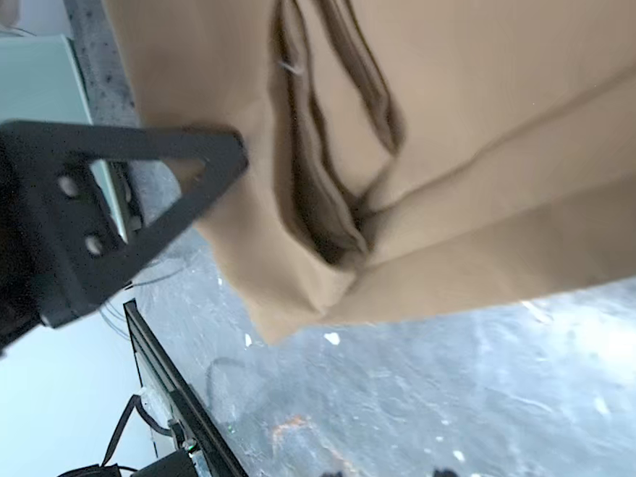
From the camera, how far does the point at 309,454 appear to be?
11.34 inches

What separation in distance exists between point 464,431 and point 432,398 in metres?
0.02

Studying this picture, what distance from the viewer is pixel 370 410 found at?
0.21 m

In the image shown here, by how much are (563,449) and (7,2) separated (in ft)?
0.76

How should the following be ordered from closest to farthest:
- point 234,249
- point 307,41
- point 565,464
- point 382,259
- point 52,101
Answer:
point 565,464, point 307,41, point 382,259, point 234,249, point 52,101

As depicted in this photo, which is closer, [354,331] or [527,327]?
[527,327]

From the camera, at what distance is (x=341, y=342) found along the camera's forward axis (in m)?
0.22

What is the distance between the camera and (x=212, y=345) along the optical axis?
16.15 inches

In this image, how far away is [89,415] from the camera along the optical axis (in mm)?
787

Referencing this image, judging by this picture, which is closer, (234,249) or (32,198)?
(32,198)

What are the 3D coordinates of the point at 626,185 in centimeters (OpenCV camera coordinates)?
(6.6, -1.1, 9.6)

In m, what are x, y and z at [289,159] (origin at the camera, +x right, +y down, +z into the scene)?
(-0.009, -0.027, 0.180)

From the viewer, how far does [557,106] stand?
0.10 metres

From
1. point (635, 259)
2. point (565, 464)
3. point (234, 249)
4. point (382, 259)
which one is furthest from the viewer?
point (234, 249)

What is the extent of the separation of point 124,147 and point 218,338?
23.4 centimetres

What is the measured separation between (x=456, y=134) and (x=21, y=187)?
14.0 centimetres

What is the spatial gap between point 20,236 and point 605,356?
0.18m

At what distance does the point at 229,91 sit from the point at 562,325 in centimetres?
13.2

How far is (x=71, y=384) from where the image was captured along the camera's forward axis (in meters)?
0.76

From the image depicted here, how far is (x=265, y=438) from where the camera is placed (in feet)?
1.16

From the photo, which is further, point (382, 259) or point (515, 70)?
point (382, 259)

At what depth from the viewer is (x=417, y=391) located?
180 mm

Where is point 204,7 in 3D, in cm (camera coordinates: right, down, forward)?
(-3.7, -7.2, 16.8)
